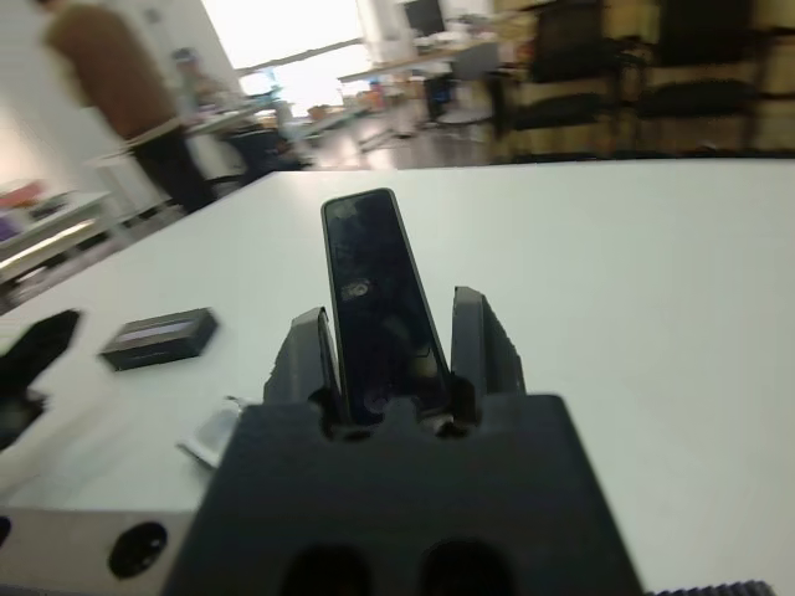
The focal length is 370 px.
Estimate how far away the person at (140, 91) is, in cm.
185.0
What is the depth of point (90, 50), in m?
1.612
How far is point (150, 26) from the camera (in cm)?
298.9
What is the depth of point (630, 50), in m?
1.904
